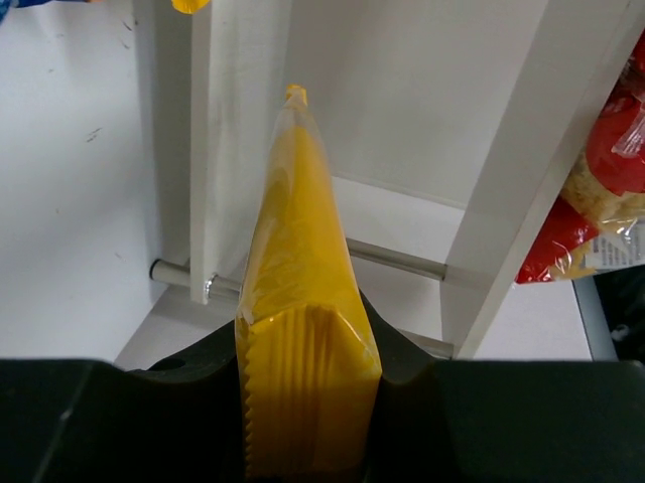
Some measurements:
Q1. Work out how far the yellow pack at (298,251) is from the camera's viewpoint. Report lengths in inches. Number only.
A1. 3.7

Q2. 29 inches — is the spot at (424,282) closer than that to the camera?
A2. yes

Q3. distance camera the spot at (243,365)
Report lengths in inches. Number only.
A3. 2.8

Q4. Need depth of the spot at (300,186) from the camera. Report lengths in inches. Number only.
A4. 5.0

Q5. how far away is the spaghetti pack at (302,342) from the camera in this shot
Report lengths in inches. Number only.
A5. 2.8

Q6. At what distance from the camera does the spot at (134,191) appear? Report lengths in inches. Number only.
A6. 14.6

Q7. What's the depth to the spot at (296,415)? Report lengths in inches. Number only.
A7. 2.9

